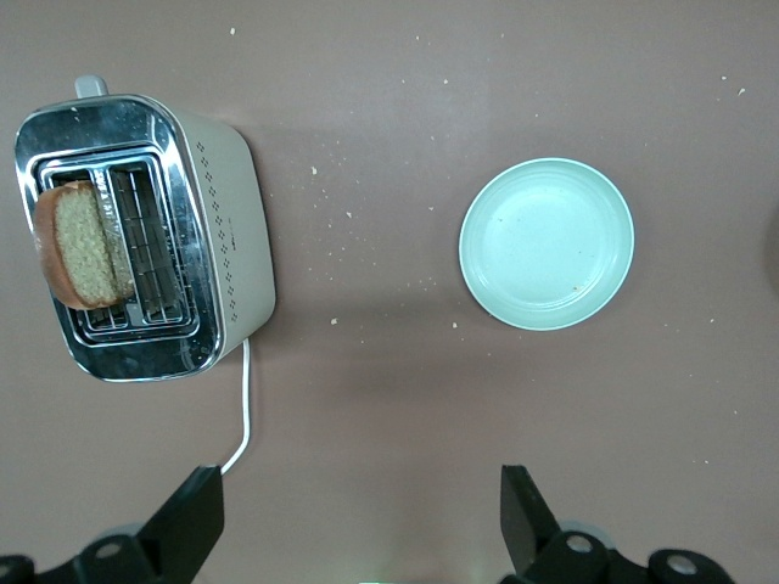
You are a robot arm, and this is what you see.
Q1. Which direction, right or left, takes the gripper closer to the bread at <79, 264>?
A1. left

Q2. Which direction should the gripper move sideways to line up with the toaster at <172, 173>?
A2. left

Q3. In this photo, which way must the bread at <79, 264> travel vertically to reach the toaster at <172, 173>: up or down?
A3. up

